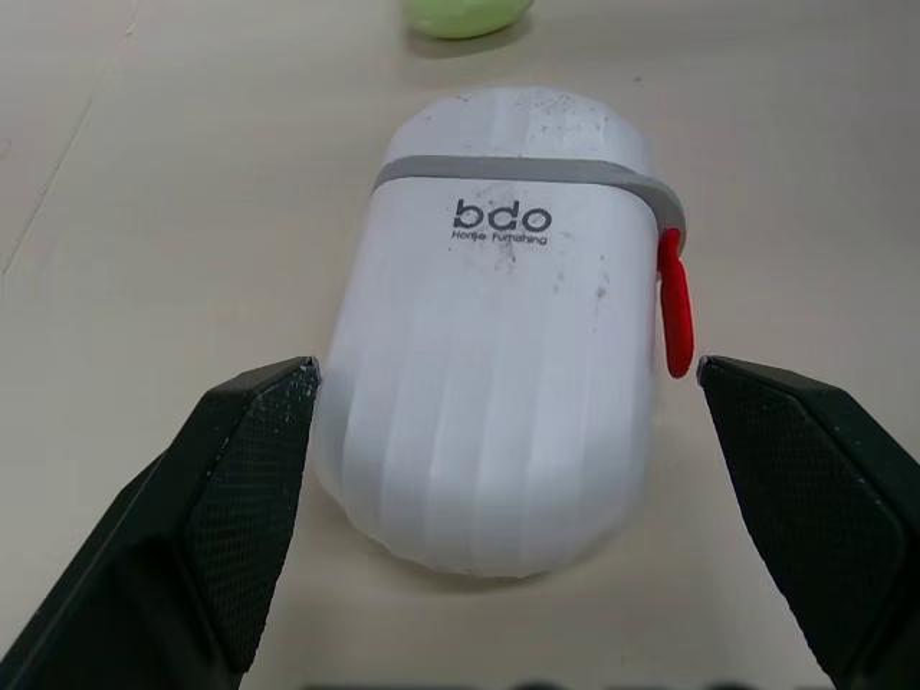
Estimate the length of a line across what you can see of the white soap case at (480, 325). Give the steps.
Physical size ≈ 6.0 cm
Endpoints: (347, 288), (653, 373)
Size in pixels = sqrt((653 - 347)^2 + (373 - 288)^2) = 318 px
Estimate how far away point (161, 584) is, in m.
0.057
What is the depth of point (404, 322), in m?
0.101
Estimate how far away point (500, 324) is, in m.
0.098
